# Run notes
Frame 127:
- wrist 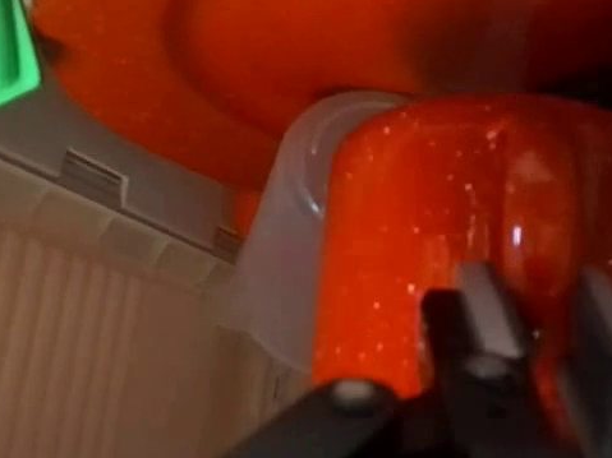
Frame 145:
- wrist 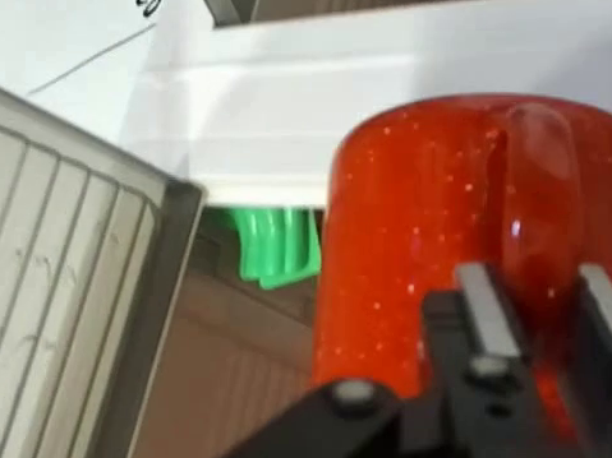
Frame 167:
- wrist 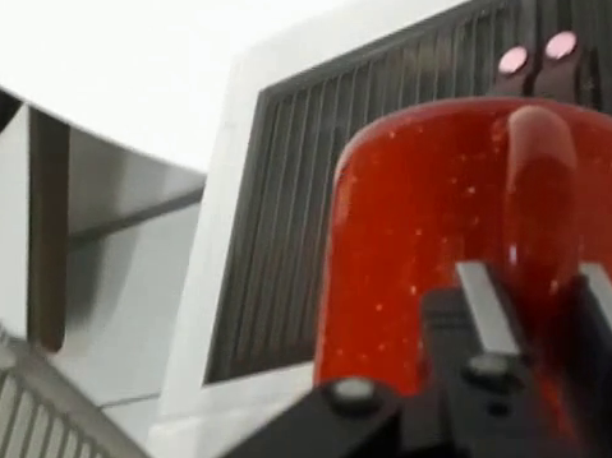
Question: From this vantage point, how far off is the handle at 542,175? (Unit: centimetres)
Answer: 16.5 centimetres.

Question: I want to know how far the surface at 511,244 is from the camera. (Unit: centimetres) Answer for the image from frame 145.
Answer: 16.3 centimetres.

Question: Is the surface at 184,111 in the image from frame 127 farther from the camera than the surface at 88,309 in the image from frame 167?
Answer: No.

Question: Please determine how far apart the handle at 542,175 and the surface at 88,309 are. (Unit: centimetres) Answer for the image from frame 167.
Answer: 105.1 centimetres.

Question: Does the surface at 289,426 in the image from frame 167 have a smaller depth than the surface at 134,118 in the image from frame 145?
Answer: Yes.

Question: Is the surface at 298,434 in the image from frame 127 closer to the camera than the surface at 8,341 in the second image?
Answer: Yes.

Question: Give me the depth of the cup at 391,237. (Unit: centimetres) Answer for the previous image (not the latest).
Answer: 17.9 centimetres.

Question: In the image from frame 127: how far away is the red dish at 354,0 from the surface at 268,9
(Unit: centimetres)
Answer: 2.7 centimetres.

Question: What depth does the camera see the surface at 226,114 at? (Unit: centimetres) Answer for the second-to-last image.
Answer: 33.3 centimetres.

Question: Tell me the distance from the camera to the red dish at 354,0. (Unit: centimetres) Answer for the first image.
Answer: 27.1 centimetres.

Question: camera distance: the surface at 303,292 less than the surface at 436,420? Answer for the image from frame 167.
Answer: No.

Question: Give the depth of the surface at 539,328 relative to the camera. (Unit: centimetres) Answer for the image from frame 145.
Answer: 16.0 centimetres.

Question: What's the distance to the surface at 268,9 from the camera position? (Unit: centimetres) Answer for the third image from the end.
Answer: 28.1 centimetres.

